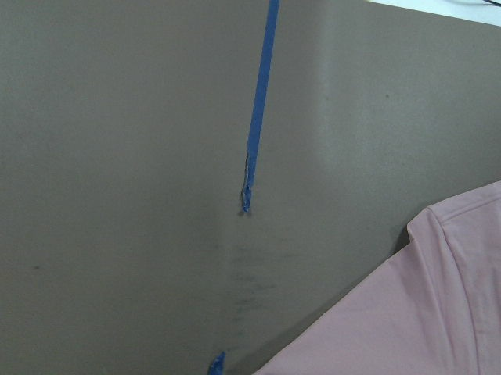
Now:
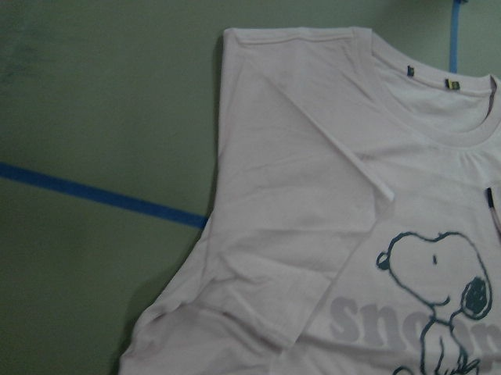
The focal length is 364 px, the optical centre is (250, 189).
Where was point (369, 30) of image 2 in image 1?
out of view
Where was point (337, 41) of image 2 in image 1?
out of view
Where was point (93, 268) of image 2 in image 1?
out of view
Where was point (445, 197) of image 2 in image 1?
out of view
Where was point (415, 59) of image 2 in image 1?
out of view
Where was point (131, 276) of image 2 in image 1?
out of view
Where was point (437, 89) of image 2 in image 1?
out of view
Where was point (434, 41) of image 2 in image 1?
out of view
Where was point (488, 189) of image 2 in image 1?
out of view
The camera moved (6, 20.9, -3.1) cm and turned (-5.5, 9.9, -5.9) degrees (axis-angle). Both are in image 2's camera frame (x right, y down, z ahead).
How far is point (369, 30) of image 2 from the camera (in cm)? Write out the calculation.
Same point in image 1: out of view, so can't triangulate
Depth by eye ~ 38.8 cm
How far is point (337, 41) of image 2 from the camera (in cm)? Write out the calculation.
Same point in image 1: out of view, so can't triangulate
Depth by eye ~ 37.2 cm
